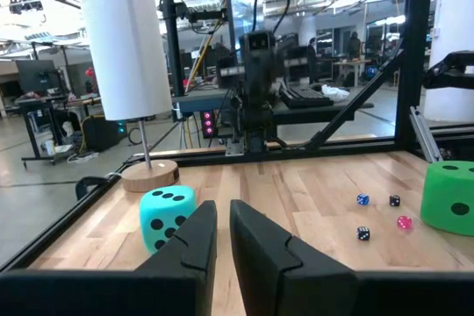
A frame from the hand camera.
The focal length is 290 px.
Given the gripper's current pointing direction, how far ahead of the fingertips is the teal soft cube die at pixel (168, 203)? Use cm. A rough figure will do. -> 25 cm
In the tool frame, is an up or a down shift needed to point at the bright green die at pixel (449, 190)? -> down
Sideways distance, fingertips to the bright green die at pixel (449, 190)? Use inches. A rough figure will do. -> right: 13 in
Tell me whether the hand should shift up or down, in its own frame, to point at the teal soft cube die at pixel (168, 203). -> down
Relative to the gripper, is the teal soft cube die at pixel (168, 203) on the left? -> yep
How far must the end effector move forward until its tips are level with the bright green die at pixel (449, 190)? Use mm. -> 238 mm
